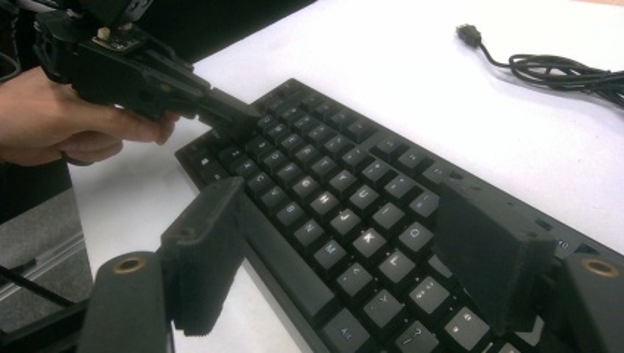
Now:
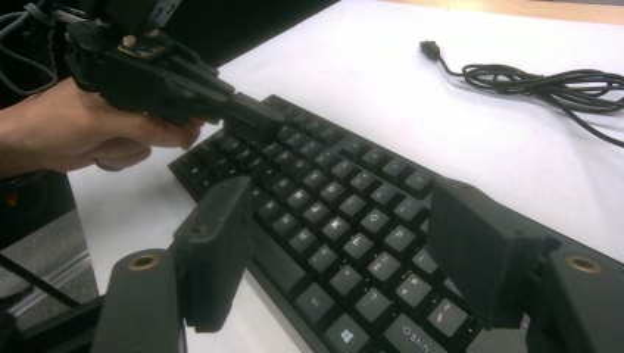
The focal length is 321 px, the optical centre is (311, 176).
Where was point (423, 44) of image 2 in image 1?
[460, 29]
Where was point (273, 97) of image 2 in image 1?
[292, 82]
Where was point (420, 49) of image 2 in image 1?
[456, 34]
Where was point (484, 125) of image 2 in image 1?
[536, 126]
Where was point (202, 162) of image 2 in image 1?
[212, 152]
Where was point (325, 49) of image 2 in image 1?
[349, 29]
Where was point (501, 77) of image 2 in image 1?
[555, 70]
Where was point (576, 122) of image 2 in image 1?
out of view
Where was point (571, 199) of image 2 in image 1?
out of view
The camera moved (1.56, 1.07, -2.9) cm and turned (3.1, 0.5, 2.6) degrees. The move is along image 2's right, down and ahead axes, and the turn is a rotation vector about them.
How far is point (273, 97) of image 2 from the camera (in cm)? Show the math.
Same point in image 1: (292, 82)
Lens distortion: small
With the camera's turn undone = (292, 82) rotated by (-3.1, -0.5, -2.6) degrees = (286, 102)
Parallax in x = 286 - 273 = 13 px
Pixels from centre = 286 - 311 = -25 px
Depth = (focal length * move right - pixels from centre * move ahead) / parallax = (321 * 1.56 - (-25) * (-2.9)) / 13 = (500.76 - 72.5) / 13 = 428.26 / 13 = 32.9 cm
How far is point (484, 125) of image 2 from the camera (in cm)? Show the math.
Same point in image 1: (536, 126)
Lens distortion: small
With the camera's turn undone = (536, 126) rotated by (-3.1, -0.5, -2.6) degrees = (528, 134)
Parallax in x = 528 - 484 = 44 px
Pixels from centre = 528 - 311 = 217 px
Depth = (focal length * move right - pixels from centre * move ahead) / parallax = (321 * 1.56 - 217 * (-2.9)) / 44 = (500.76 - (-629.3)) / 44 = 1130.06 / 44 = 25.7 cm
